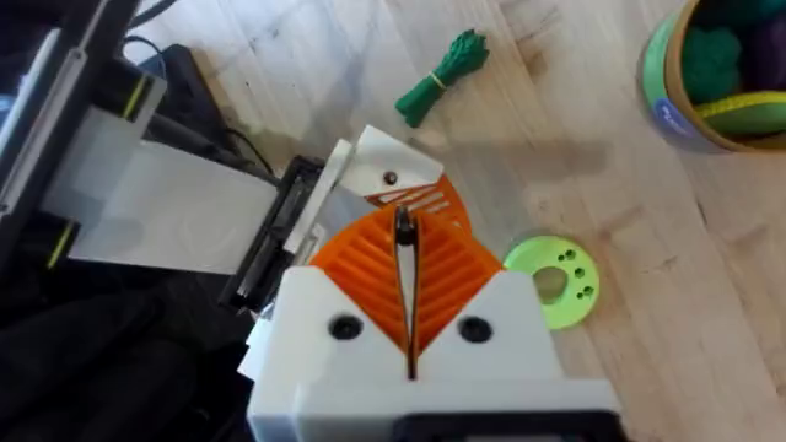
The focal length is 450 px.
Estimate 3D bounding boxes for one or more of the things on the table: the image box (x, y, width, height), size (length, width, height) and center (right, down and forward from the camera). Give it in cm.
green yarn bundle: [395, 29, 94, 99], [9.6, 3.0, 2.9], [4.5, -12.7, 40.6] cm

